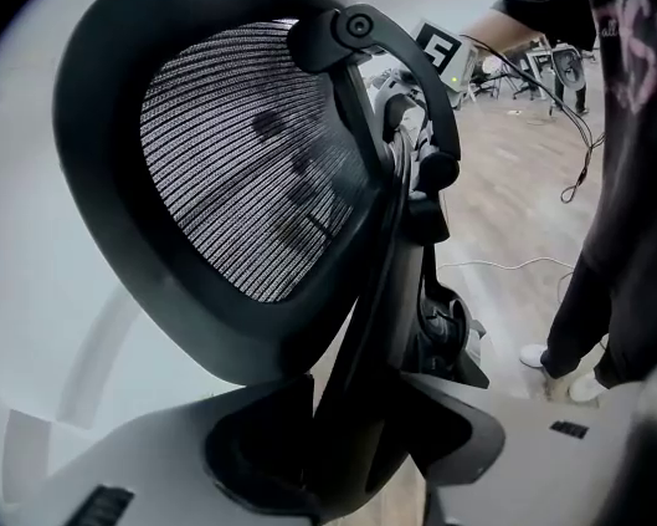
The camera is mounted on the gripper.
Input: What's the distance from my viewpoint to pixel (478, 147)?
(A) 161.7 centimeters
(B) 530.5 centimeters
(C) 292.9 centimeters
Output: (A)
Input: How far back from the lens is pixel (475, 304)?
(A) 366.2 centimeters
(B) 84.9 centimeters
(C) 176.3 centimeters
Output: (B)
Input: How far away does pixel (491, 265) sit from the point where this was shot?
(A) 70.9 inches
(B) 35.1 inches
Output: (B)
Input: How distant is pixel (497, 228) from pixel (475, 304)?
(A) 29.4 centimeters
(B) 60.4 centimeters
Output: (B)
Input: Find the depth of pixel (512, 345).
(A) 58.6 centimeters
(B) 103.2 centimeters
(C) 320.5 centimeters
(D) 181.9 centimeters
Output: (A)
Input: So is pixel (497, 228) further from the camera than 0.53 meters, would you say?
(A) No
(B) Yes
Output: (B)
